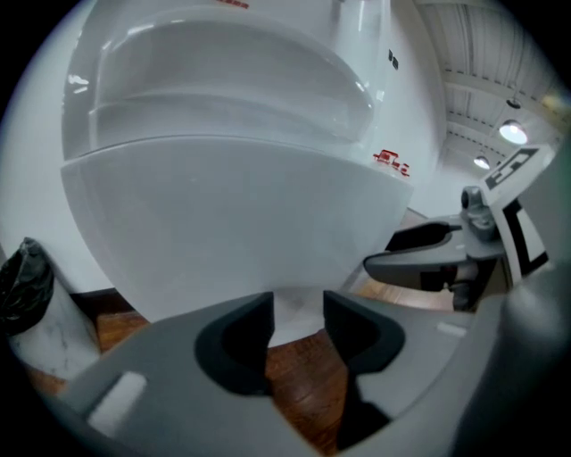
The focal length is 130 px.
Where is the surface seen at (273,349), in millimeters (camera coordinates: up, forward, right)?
(-280, 242, -35)

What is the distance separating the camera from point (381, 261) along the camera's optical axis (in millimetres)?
113

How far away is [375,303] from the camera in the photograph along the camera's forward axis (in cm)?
6.4

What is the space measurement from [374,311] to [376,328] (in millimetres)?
11

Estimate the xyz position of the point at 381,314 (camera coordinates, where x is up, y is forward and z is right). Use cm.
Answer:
(-4.3, 5.1, 4.6)

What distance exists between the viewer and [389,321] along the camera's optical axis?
1.76 inches

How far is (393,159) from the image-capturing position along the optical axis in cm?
63.3

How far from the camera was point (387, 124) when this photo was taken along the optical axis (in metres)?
0.743

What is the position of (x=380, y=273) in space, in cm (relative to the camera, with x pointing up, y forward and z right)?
(-4.6, 11.3, 9.0)

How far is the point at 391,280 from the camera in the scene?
104 millimetres

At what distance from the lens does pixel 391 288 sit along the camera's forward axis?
42.9cm

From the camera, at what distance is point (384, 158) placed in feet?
2.127

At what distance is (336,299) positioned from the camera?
0.081 m
